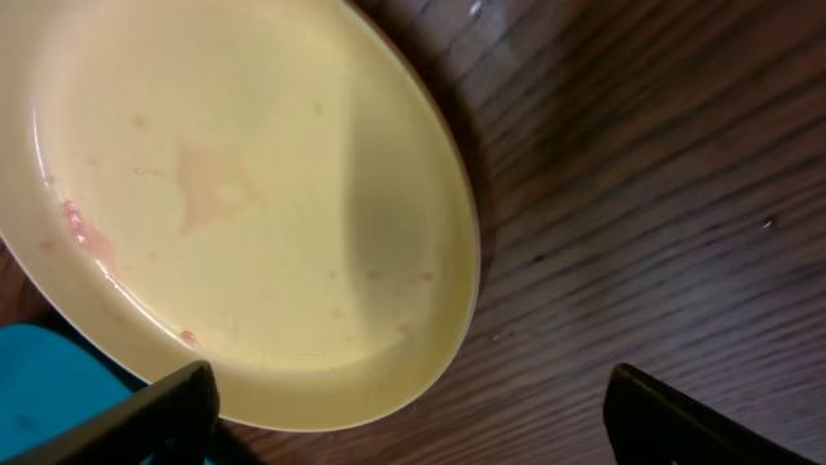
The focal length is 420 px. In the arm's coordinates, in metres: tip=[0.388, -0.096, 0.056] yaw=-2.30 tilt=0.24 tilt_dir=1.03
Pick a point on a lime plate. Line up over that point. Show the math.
Lime plate: pixel (232, 194)
Spot straight below the gripper: (449, 257)
Offset right in the image ≈ -0.081 m
Offset up in the image ≈ 0.017 m
Image right, in the arm's axes = (cos(yaw), sin(yaw)) = (cos(-2.30), sin(-2.30)) = (-0.666, -0.746)
Image up, in the arm's axes = (-sin(yaw), cos(yaw)) = (0.746, -0.666)
Move = offset right · image right + offset up · image up = -0.081 · (-0.666, -0.746) + 0.017 · (0.746, -0.666) = (0.067, 0.049) m
Target = tip + move = (0.388, -0.096) + (0.067, 0.049) = (0.455, -0.047) m
Distance to move = √(0.067² + 0.049²) = 0.083 m
Lined up to begin with (within 0.02 m)? 0.083 ≥ 0.02, so no
